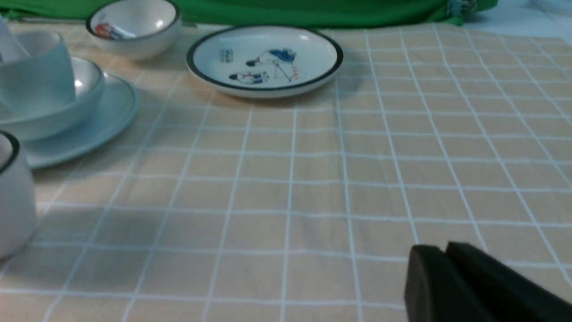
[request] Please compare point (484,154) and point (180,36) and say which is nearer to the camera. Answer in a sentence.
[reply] The closer one is point (484,154).
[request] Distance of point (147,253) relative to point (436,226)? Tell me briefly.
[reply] About 0.219 metres, straight-line.
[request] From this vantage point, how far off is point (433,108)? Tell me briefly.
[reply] Maybe 0.452 metres.
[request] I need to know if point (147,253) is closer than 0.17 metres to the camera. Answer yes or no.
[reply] no
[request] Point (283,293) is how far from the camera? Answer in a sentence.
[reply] Point (283,293) sits about 0.270 metres away.
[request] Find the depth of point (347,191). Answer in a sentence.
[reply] The depth is 0.348 metres.
